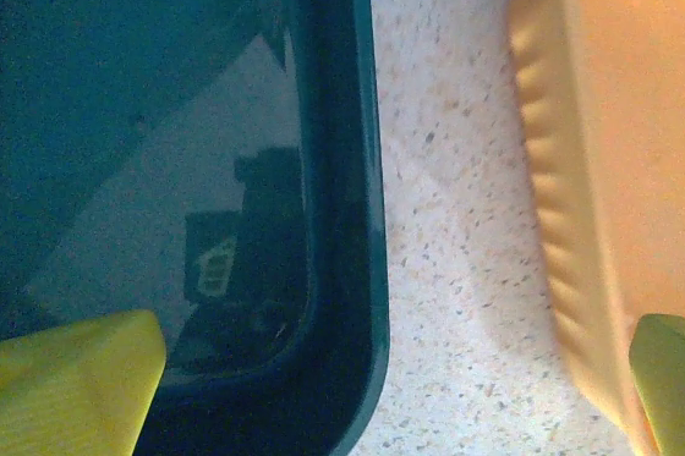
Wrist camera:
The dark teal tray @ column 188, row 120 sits 13.8 centimeters from the gripper's fingertips.
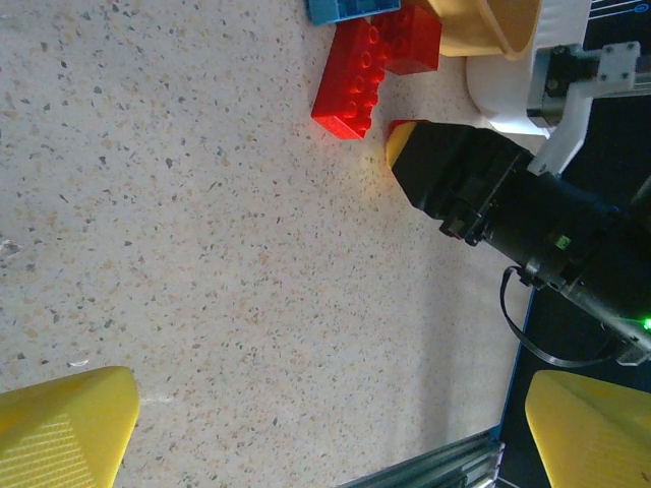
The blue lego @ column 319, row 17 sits 20.0 centimeters from the gripper's fingertips.
